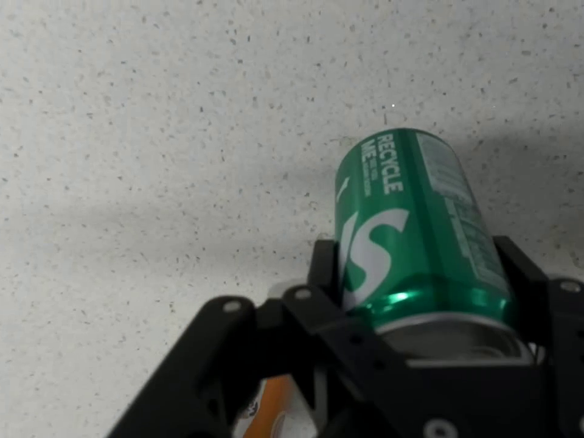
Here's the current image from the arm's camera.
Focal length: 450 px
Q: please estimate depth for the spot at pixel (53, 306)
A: 31.8 cm
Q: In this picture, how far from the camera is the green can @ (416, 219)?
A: 13.3 cm
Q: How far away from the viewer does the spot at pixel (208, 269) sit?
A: 28.4 cm
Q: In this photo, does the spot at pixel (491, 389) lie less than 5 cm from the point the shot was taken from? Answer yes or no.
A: No
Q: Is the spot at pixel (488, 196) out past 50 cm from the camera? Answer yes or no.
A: No
